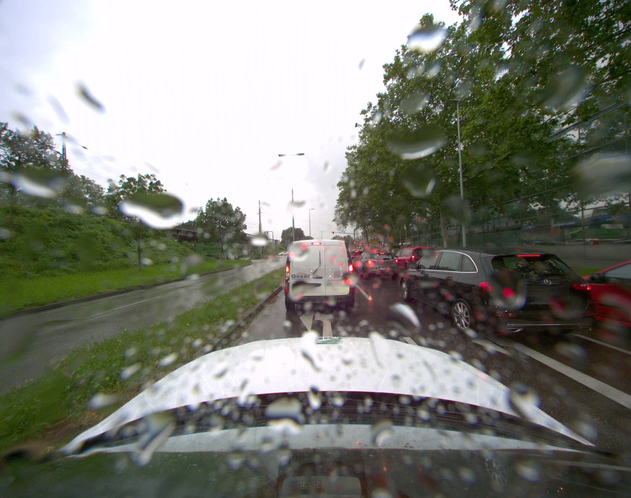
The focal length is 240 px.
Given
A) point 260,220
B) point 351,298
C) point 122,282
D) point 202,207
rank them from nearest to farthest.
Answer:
1. point 351,298
2. point 122,282
3. point 202,207
4. point 260,220

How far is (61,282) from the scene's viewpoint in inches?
481

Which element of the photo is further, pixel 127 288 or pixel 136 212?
pixel 136 212

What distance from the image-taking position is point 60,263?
1610cm

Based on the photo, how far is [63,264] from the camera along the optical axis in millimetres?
15907

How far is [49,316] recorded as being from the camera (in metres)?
8.48

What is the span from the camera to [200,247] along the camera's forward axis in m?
49.3

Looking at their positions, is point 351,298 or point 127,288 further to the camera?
point 127,288

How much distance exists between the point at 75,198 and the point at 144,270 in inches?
2488

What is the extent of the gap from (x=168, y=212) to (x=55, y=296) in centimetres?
1048

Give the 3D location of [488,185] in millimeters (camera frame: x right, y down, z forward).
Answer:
(11470, -4180, 16050)

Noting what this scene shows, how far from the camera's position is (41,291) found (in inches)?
388

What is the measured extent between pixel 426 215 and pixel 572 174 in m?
12.5

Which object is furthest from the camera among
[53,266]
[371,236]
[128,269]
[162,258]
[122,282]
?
[371,236]

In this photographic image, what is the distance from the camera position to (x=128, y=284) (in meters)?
12.2

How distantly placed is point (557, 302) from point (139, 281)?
1694cm

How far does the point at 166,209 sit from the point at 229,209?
1377cm

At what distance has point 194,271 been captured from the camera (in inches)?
750

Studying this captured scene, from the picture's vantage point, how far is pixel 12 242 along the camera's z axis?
15.6 metres

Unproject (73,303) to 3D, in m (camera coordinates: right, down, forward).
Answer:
(-9.38, 2.10, 8.98)

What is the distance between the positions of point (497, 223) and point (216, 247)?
48765 millimetres

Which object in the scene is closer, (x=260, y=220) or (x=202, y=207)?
(x=202, y=207)

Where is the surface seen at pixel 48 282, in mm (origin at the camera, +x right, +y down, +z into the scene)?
(-12494, 1608, 10866)
